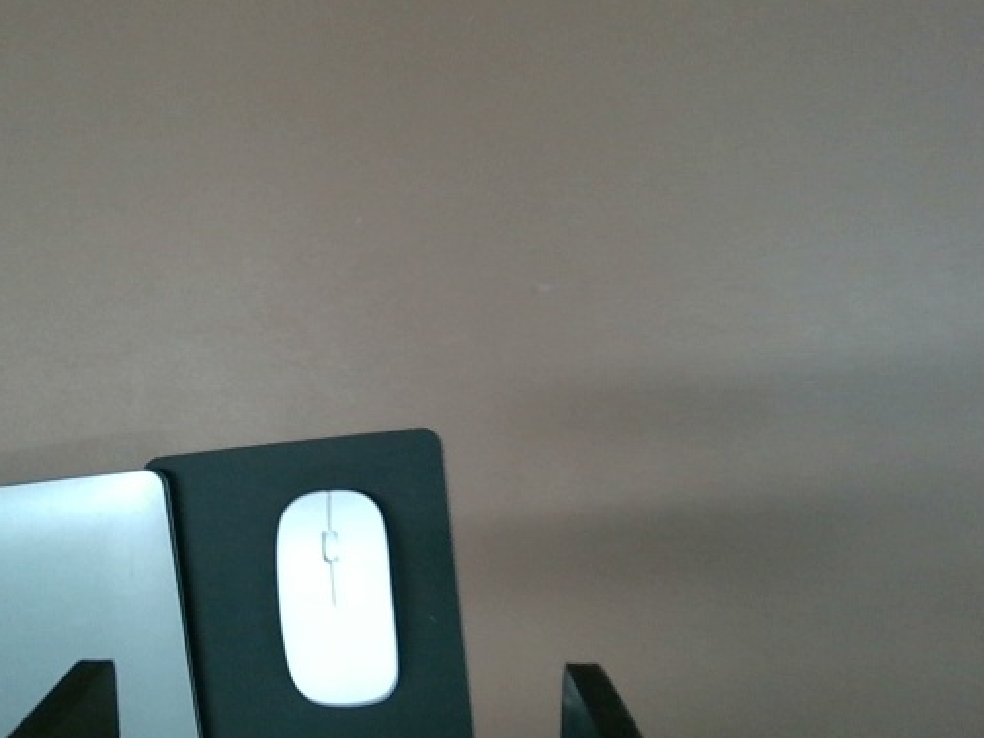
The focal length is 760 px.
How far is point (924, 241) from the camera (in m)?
0.37
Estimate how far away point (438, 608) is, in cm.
39.8
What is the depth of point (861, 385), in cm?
37.8
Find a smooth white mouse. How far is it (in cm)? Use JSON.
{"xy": [334, 588], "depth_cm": 39.5}
